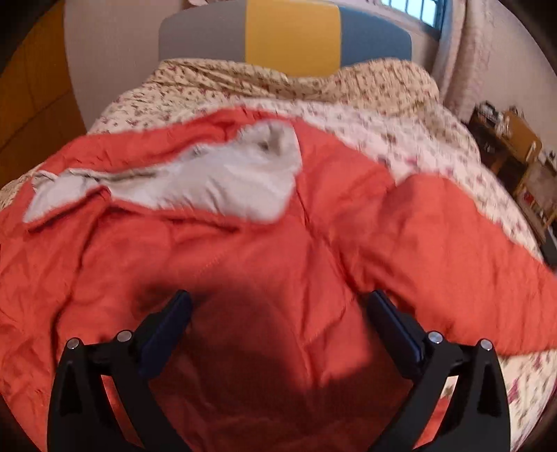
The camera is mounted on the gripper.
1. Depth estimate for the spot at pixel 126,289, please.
10.7 centimeters
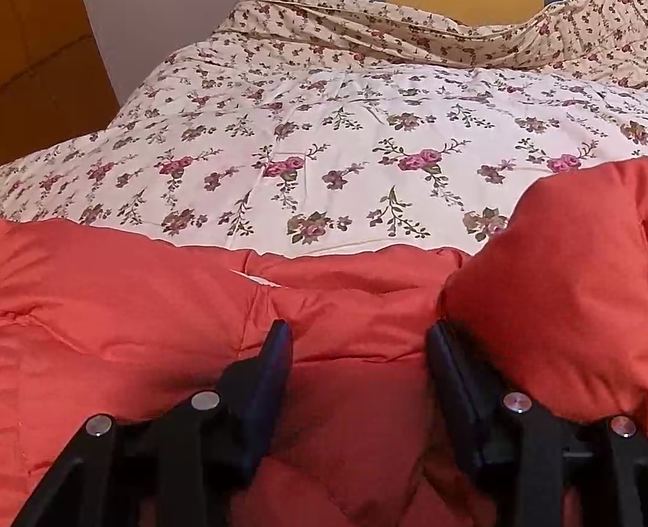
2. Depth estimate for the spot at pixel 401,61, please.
72.9 centimeters
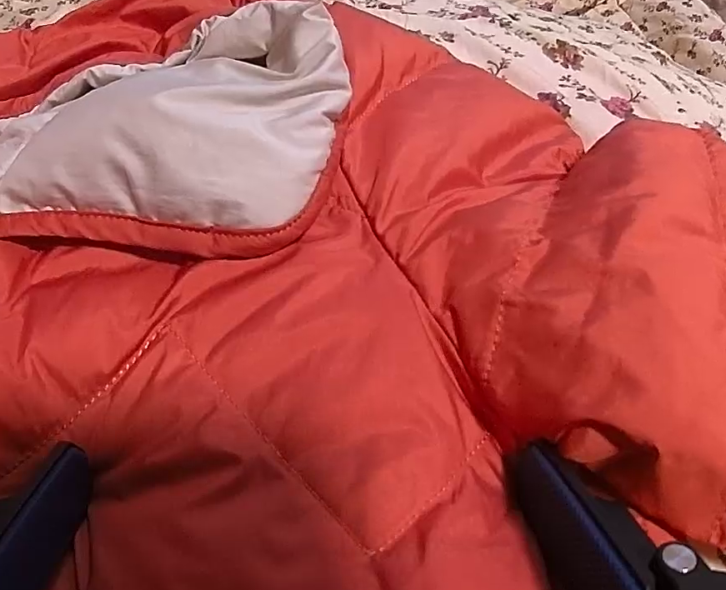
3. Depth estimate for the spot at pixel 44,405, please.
9.3 centimeters
